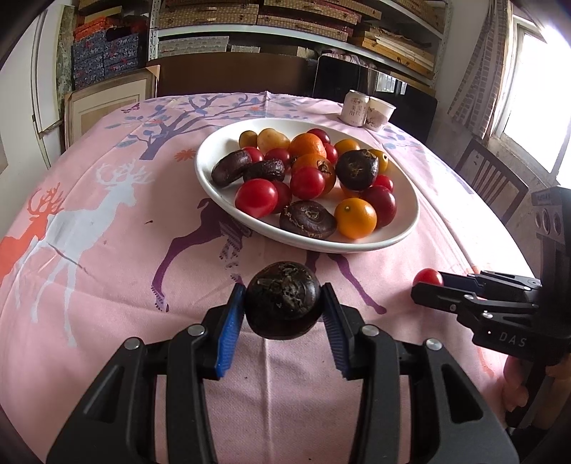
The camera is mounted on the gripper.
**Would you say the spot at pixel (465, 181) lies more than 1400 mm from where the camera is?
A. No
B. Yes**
A

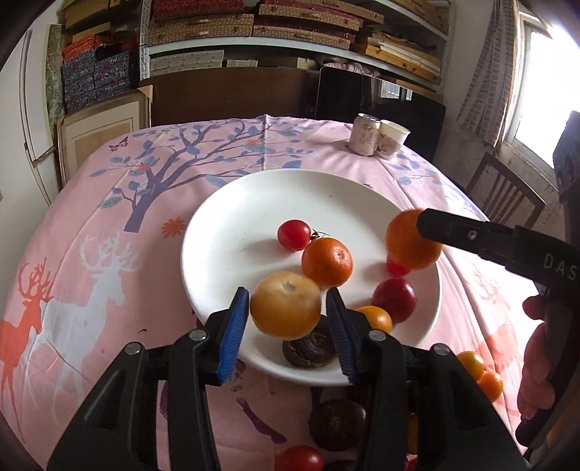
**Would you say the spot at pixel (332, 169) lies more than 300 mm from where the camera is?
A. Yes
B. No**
A

